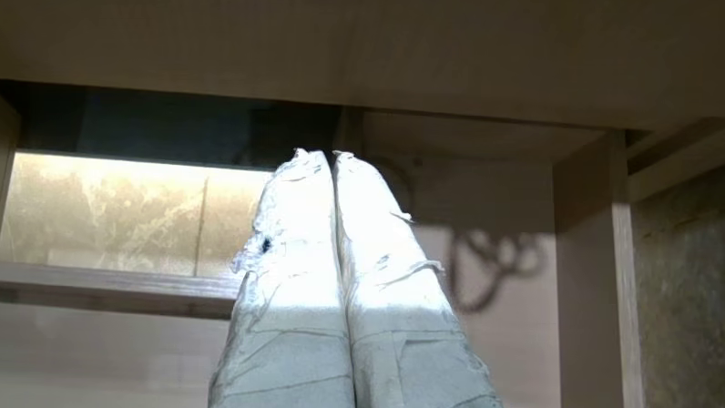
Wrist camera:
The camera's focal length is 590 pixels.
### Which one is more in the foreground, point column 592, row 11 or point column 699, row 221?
Point column 592, row 11 is the nearer one.

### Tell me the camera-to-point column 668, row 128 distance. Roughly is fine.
Close to 573 millimetres.

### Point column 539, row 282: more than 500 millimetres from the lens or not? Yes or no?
yes

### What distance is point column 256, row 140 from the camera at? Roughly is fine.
It's roughly 684 millimetres from the lens.

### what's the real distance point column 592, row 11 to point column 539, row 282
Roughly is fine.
Estimated: 387 millimetres.

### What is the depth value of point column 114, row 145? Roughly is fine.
About 647 millimetres.

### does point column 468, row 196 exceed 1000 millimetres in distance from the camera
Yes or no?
no

